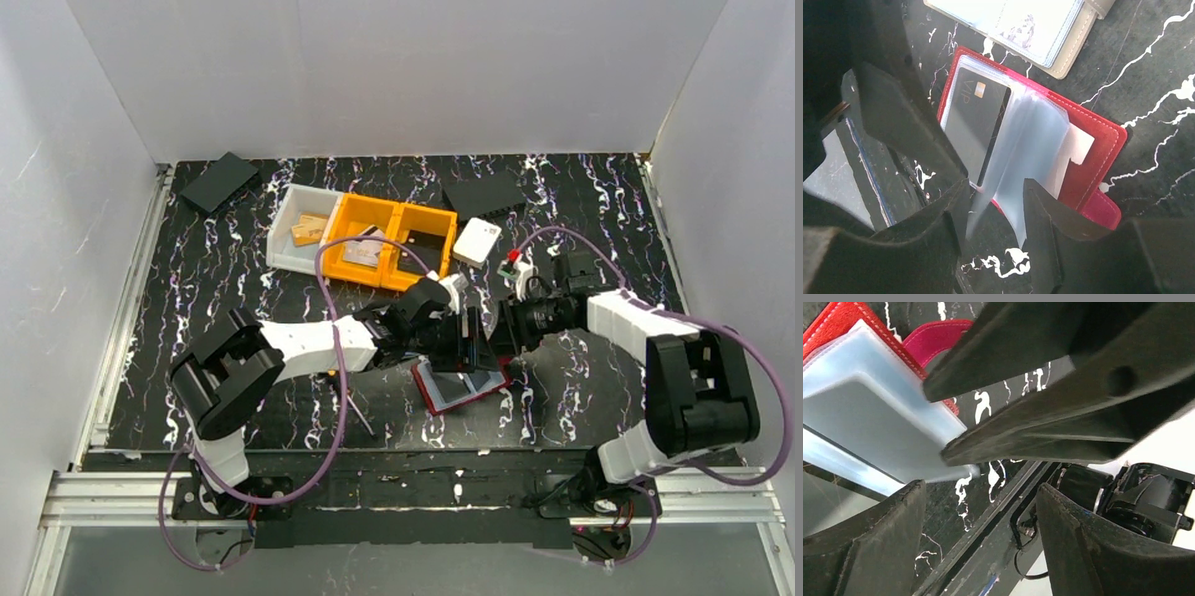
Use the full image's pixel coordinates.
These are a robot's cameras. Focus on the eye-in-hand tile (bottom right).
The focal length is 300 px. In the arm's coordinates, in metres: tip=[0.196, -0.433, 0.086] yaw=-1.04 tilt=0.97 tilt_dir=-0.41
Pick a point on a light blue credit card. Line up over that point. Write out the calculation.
Light blue credit card: at (871, 425)
Spot straight below the gripper: (923, 464)
Error right in the picture ≈ -0.031 m
Error up in the picture ≈ 0.031 m
Picture right, in the arm's axes = (cos(yaw), sin(yaw)) = (cos(-1.04), sin(-1.04)) = (0.506, -0.862)
Picture up, in the arm's axes = (-sin(yaw), cos(yaw)) = (0.862, 0.506)
Move = error right · picture right + error up · picture up = -0.031 · (0.506, -0.862) + 0.031 · (0.862, 0.506) = (0.011, 0.042) m
Goal = tip + move = (0.196, -0.433) + (0.011, 0.042) = (0.207, -0.391) m
Distance to move = √(0.011² + 0.042²) = 0.043 m
Lined up already (within 0.02 m)? 0.043 ≥ 0.02, so no
